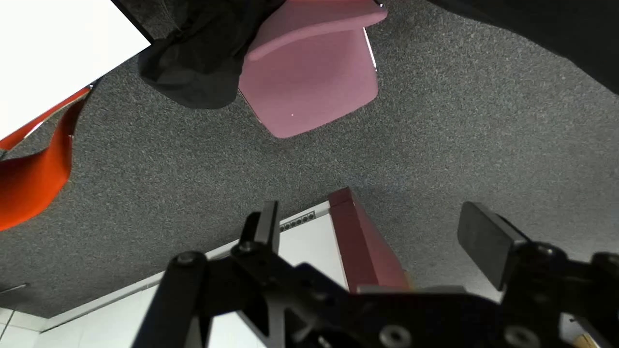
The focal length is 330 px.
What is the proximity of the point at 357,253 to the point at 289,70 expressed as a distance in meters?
1.269

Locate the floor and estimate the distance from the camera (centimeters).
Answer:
(193, 169), 193.9 centimeters

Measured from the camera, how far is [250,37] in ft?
2.333

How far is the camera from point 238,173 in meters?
2.015

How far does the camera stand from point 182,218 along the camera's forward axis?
7.407 ft

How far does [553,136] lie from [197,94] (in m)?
2.391

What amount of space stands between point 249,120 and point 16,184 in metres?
0.995

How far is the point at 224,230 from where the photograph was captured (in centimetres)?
244.6

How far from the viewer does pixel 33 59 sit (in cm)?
63.9

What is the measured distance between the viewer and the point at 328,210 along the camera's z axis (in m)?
2.257

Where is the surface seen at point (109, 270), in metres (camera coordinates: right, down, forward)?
(-1.544, 0.773, 2.622)

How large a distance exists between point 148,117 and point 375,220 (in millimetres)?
1807

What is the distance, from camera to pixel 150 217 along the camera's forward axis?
7.242 feet

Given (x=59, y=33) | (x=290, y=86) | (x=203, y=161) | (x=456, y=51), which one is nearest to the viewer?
(x=59, y=33)

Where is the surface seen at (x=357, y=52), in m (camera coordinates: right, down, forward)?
(0.165, -0.376, 1.026)

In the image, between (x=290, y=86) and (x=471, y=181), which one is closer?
(x=290, y=86)

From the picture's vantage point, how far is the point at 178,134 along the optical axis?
1.739 metres

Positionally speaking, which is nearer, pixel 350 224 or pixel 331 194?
pixel 350 224
